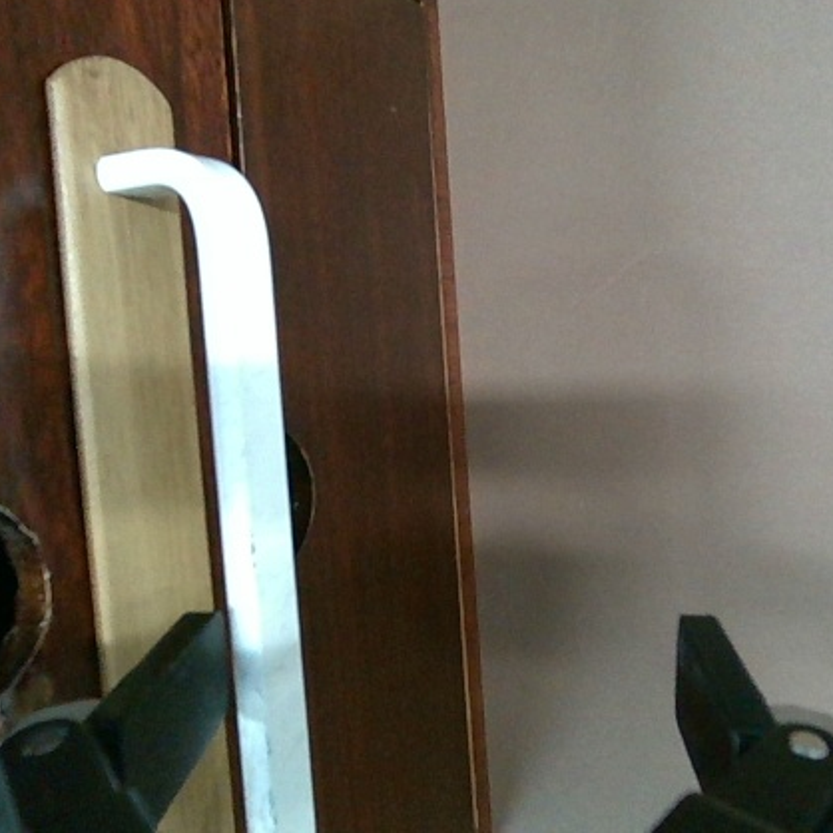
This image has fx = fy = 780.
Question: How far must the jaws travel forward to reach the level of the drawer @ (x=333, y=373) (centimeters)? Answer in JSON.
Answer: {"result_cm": 7.1}

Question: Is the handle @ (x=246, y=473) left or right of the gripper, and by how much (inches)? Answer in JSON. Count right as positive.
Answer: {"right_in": -1.4}

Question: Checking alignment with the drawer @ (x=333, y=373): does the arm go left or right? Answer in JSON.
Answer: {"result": "left"}

